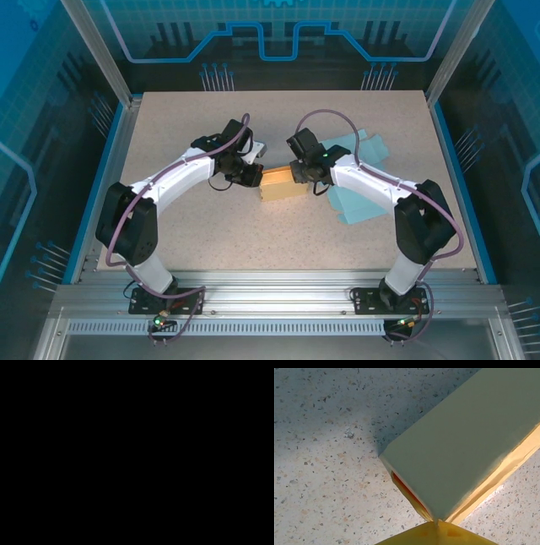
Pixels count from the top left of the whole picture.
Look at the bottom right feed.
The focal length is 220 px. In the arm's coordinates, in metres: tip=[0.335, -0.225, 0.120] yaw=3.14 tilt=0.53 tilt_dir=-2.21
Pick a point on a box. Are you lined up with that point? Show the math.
Box: at (497, 426)
Going straight down, the gripper lands at: (398, 485)
Offset right in the image ≈ 0.030 m
Offset up in the image ≈ 0.046 m
Image right, in the arm's axes = (cos(yaw), sin(yaw)) = (cos(3.14), sin(3.14)) = (-1.000, 0.002)
Image up, in the arm's axes = (-sin(yaw), cos(yaw)) = (-0.002, -1.000)
Move = offset right × image right + offset up × image up = 0.030 × (-1.000, 0.002) + 0.046 × (-0.002, -1.000) = (-0.030, -0.046) m
Target = tip + move = (0.335, -0.225) + (-0.030, -0.046) = (0.305, -0.271) m
Length of the move = √((-0.030)² + (-0.046)²) = 0.055 m
Lined up (within 0.02 m)? 0.055 ≥ 0.02, so no
